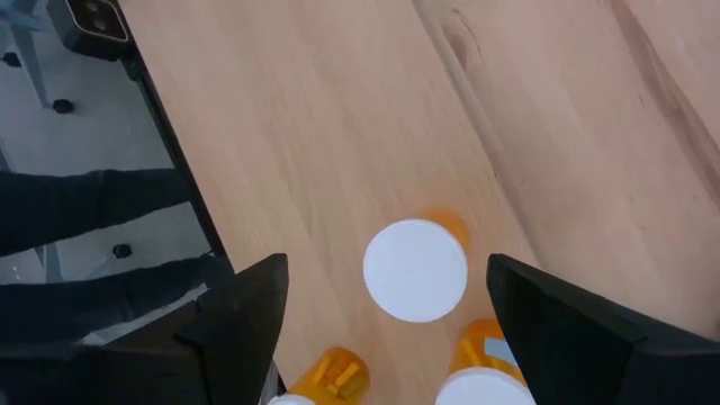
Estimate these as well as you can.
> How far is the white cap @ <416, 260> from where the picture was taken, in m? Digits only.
0.155
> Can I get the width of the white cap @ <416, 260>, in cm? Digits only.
4.4
